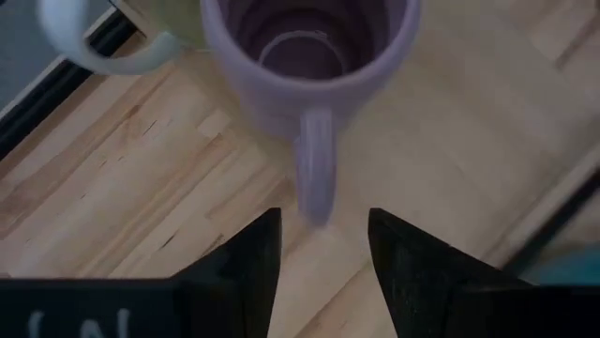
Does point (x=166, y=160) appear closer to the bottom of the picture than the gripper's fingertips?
No

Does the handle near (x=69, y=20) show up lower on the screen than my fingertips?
No

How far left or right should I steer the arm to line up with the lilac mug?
Left by 0.012m

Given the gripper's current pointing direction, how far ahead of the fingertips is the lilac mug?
~0.017m

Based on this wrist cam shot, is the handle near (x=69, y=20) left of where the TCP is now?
Yes

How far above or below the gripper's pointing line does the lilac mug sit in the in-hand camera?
Up by 0.046m

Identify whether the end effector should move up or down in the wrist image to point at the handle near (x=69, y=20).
Up

